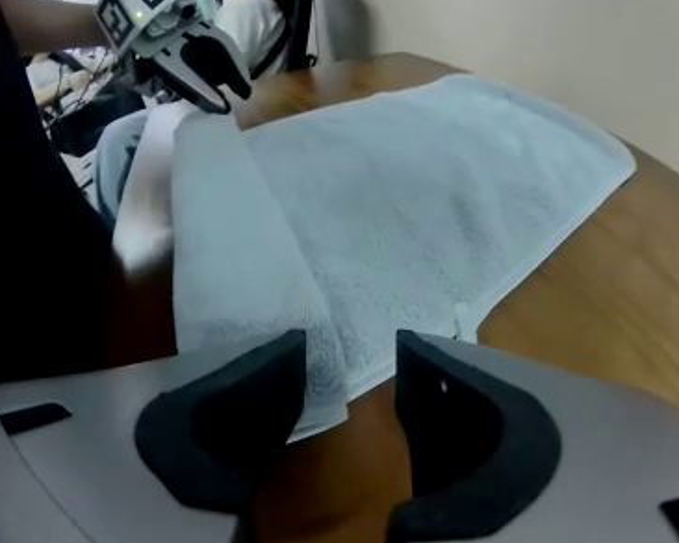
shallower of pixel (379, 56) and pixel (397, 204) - pixel (397, 204)
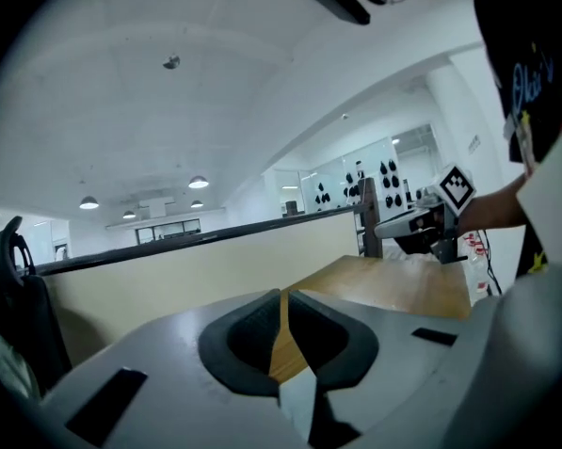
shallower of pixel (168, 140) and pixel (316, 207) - pixel (168, 140)
